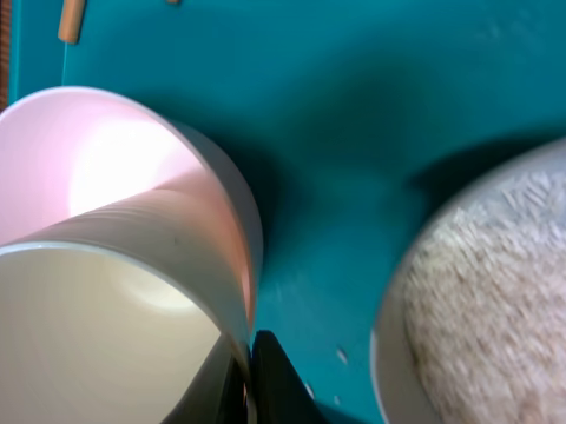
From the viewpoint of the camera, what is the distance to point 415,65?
0.433 feet

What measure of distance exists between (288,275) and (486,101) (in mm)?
95

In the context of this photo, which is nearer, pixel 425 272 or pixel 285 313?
pixel 425 272

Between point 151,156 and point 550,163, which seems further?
point 151,156

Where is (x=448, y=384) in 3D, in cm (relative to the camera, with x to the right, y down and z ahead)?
(5.5, 5.8, 13.3)

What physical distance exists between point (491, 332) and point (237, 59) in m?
0.131

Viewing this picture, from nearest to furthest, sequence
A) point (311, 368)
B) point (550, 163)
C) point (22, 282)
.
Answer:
1. point (22, 282)
2. point (550, 163)
3. point (311, 368)

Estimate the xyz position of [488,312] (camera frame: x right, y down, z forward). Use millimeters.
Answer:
(68, 34, 134)

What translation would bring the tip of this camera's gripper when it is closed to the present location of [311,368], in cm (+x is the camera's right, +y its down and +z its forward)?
(2.2, 3.5, 7.7)

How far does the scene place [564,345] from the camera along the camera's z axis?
0.425ft

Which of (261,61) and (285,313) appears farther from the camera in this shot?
(285,313)

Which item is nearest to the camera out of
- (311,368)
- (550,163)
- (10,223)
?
(550,163)

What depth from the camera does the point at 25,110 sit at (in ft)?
0.390

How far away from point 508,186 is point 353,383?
0.101 meters

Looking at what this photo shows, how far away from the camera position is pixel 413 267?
14.0 centimetres

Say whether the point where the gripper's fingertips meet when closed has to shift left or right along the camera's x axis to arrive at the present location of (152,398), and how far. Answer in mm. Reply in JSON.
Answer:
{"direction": "left", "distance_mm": 34}

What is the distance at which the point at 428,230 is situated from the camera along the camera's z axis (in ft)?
0.451

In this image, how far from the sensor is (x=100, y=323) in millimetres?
128

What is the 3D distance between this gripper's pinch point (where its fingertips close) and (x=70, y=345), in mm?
62

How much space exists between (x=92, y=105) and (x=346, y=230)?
0.339 ft

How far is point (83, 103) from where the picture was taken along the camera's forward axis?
12.4cm

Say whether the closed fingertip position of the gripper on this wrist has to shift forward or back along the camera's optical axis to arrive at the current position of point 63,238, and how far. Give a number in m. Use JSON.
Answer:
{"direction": "back", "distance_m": 0.020}

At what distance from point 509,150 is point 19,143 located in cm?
16.9

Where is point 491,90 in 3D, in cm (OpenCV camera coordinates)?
(6.7, -3.9, 12.9)

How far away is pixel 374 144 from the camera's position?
0.464 feet

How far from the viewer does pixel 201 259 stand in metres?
0.095

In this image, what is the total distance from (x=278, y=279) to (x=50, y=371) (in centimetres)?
9.0
